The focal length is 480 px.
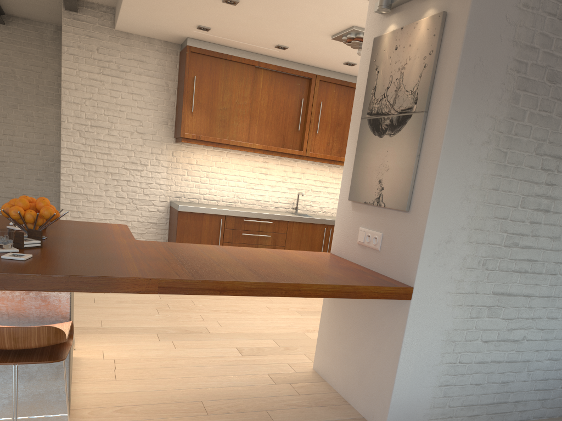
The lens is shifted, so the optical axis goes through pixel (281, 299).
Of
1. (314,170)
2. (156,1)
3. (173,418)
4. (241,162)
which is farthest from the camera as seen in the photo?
(314,170)

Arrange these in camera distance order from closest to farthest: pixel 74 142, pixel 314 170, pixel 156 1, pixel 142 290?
pixel 142 290 → pixel 156 1 → pixel 74 142 → pixel 314 170

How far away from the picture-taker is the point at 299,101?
6240mm

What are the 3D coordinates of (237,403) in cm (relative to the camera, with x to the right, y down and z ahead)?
(-27, 66, 302)

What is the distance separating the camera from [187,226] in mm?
5938

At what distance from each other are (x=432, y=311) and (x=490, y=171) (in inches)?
32.3

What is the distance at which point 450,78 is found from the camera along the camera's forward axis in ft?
7.83

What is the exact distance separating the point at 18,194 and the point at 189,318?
426 centimetres

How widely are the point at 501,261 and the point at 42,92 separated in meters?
6.73

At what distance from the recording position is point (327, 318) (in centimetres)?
352

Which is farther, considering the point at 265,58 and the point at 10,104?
the point at 10,104

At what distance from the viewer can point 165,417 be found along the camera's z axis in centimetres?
274

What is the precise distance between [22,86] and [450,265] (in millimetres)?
6693

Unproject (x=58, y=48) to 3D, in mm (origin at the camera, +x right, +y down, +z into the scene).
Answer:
(-3120, -3532, 6724)

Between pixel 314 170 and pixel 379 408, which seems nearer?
pixel 379 408

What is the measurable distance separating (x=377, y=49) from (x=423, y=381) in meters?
2.05

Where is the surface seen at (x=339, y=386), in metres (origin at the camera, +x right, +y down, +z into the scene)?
(0.41, 0.61, 3.34)

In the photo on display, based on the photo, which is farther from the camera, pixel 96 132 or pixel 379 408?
pixel 96 132

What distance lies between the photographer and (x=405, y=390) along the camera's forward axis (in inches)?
111

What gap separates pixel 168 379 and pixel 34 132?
18.0 feet

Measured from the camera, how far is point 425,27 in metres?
2.53

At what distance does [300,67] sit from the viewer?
607 cm

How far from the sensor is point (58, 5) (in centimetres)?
572
